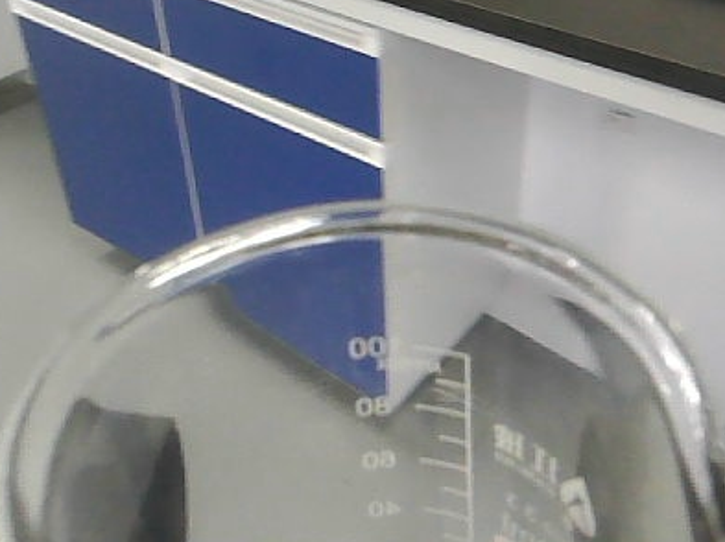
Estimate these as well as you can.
In this image, the depth of point (410, 443) is roughly thirteen centimetres.
In this image, the depth of point (87, 240) is roughly one hundred eighty-two centimetres.
In this image, the depth of point (231, 214) is roughly one hundred forty centimetres.
In this image, the depth of point (648, 128) is roughly one hundred nineteen centimetres.
